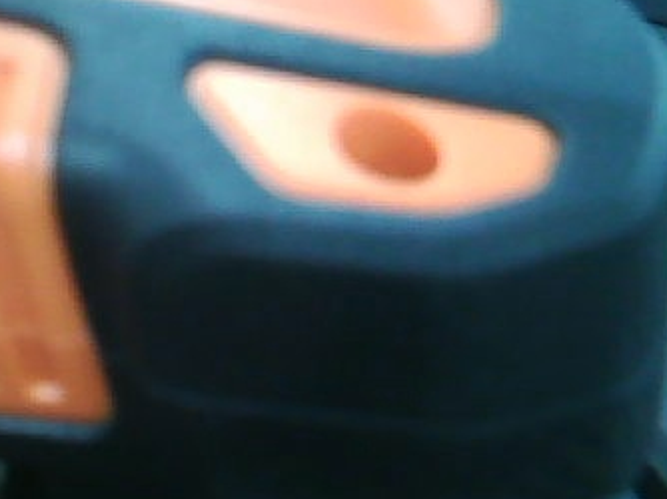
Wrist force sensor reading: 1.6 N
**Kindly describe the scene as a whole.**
A dark object with a bluish upper surface and a nearly black side fills most of the view. Several orange sections are set into or beside it, including one along the left edge and another with a round recess. The image is out of focus, and little of the surroundings can be made out.

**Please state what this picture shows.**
The picture shows a blurry close-up of a dark, blue-tinged object with rounded edges and orange panels, one of which has a round hollow in it.

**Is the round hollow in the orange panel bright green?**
No, it is brownish orange.

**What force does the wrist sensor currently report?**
The wrist sensor reports a force of 1.6 N.

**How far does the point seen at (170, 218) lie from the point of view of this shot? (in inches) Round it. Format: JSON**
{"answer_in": 2}

